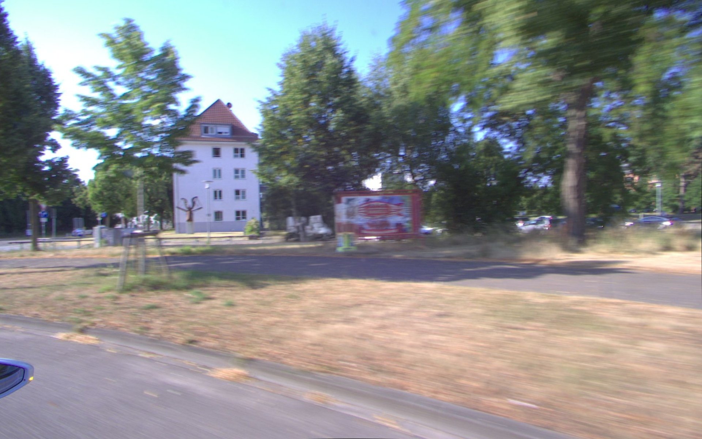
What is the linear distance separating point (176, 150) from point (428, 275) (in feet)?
21.5

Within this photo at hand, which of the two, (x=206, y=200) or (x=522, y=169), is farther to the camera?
(x=206, y=200)

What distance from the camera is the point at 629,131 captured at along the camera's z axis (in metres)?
16.2

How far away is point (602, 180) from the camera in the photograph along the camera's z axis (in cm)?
1739

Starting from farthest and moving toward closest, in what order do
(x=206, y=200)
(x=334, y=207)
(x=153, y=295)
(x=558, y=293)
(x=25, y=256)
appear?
(x=206, y=200), (x=25, y=256), (x=334, y=207), (x=153, y=295), (x=558, y=293)

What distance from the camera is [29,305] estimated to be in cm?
651

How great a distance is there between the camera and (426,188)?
1904 cm

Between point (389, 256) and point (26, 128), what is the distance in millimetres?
12518

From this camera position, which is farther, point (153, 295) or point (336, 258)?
point (336, 258)

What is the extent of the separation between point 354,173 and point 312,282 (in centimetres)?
775

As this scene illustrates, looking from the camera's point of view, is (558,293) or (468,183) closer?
(558,293)

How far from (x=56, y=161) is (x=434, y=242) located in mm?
22483

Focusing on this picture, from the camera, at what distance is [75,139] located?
7.48 metres

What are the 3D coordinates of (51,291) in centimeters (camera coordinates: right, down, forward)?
(-661, 137, 789)

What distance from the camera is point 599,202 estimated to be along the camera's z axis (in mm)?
18350

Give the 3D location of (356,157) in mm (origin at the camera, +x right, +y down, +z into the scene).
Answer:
(214, -2854, 15403)

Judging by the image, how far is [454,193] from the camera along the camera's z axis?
72.6 feet

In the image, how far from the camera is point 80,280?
9.13 metres

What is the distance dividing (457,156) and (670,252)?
37.8ft

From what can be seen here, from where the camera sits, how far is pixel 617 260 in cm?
1007

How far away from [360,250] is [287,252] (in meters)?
2.95

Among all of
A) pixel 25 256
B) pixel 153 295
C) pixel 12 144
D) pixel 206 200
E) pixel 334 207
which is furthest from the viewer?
pixel 206 200

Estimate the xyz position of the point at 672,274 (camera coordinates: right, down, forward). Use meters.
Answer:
(7.34, 1.05, 8.20)
